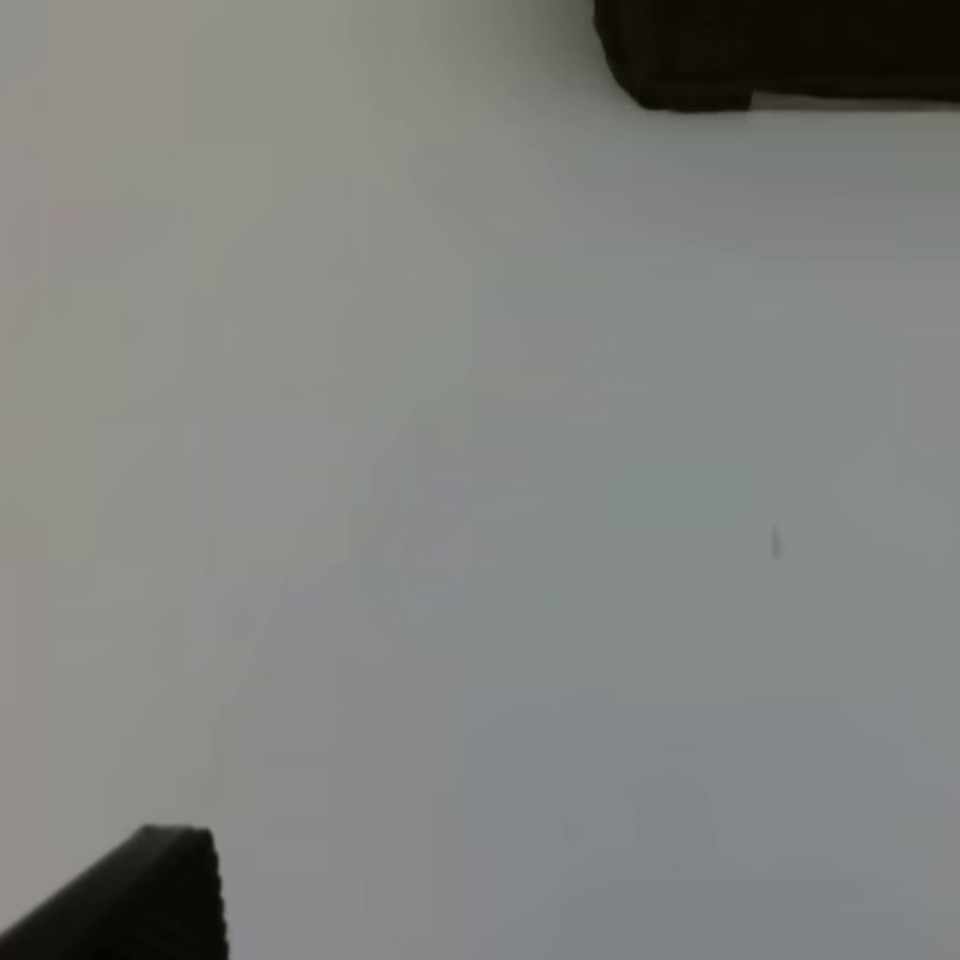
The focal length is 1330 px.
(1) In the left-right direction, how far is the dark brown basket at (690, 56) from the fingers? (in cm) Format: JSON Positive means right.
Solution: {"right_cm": 2.4}
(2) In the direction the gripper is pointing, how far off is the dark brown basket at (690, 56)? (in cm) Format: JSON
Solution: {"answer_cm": 42.0}
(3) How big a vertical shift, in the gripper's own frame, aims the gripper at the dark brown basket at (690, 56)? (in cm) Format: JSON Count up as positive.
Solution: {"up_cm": 4.4}
